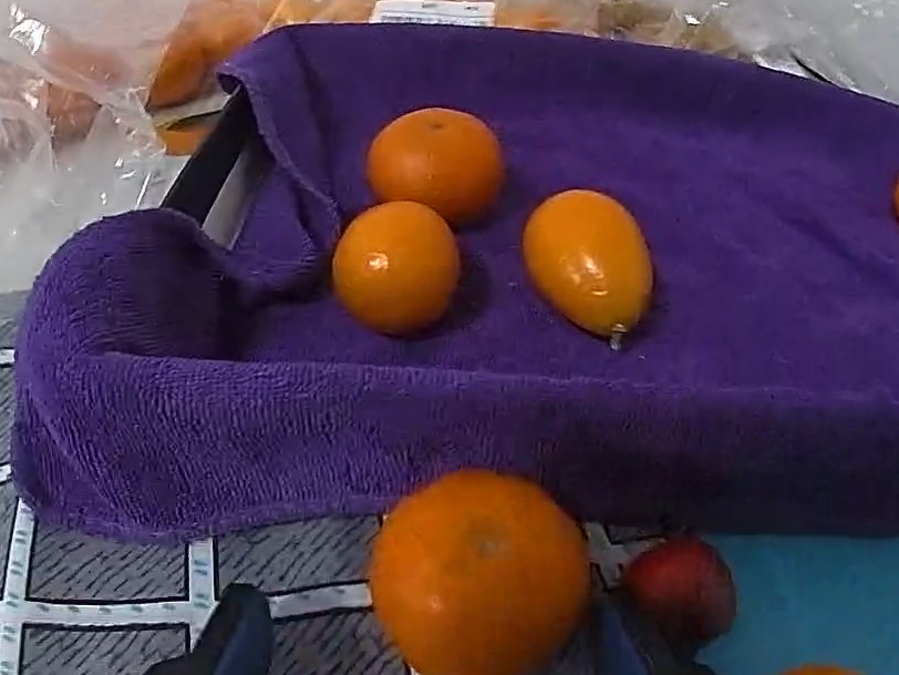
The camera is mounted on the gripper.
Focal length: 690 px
Query: Which way along the image's horizontal axis does the small orange at (395,263) need to go to meet the red fruit at (678,583)? Reply with left or right.
Result: right
Query: The purple towel at (857,362) doesn't move. Which way, right or left, does the small orange at (395,263) need to travel in the image to reach it?
Result: right
Query: Keeping the purple towel at (857,362) where it is, which way must the larger orange at (475,568) be moved to reach it, right or left?
Result: right
